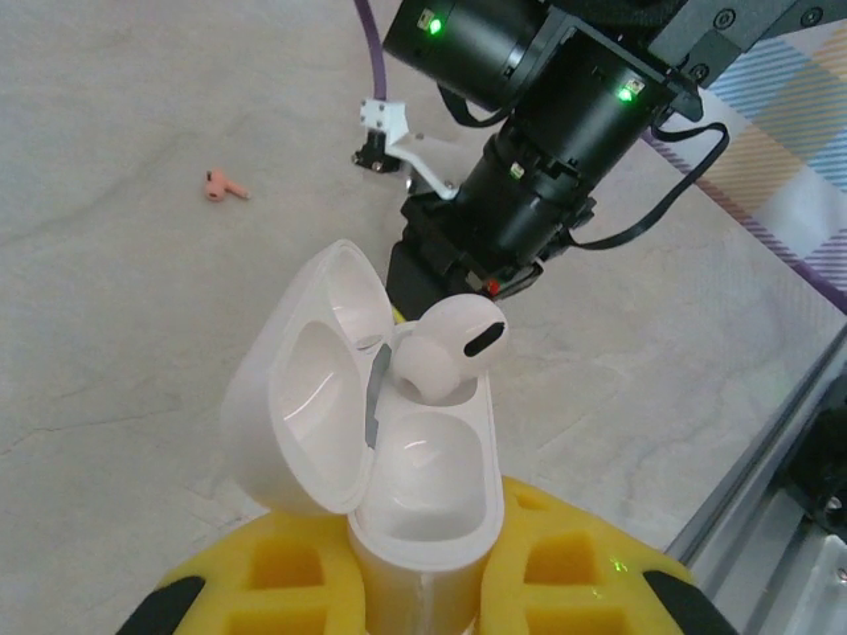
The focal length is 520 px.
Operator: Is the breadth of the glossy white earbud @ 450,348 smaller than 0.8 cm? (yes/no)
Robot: No
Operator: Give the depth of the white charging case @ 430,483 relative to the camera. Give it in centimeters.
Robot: Looks like 7.5 cm.
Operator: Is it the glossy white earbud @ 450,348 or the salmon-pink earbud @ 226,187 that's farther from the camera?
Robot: The farther one is the salmon-pink earbud.
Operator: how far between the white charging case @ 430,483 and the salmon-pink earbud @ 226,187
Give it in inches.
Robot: ~13.7 in
